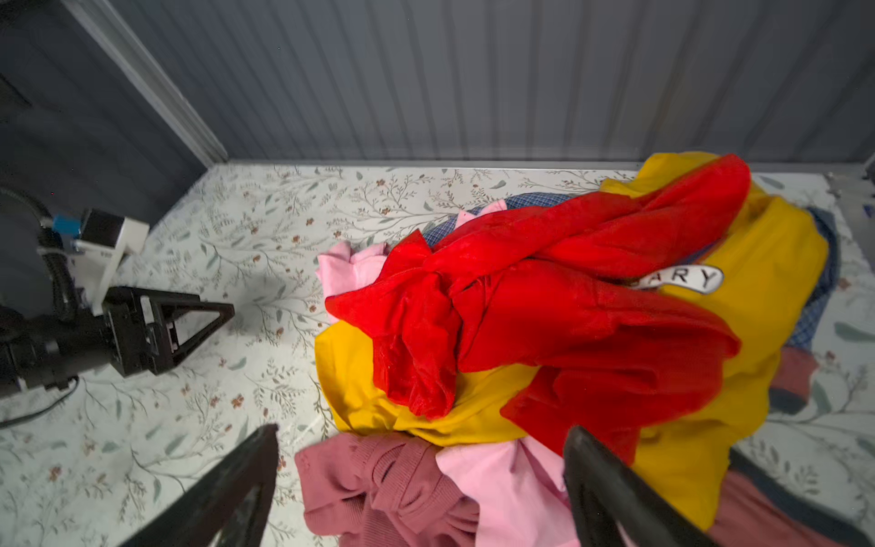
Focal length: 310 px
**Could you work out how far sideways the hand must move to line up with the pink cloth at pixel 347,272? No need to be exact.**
4 inches to the left.

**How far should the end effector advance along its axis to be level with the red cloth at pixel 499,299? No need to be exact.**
About 6 inches.

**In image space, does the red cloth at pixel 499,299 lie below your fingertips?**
No.

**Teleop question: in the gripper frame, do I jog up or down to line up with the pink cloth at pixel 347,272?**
Down.

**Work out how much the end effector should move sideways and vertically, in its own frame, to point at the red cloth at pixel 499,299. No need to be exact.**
3 inches to the right and 2 inches down.

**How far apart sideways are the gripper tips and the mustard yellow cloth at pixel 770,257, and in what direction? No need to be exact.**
10 inches to the right.

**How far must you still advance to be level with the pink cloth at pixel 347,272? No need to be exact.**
About 12 inches.

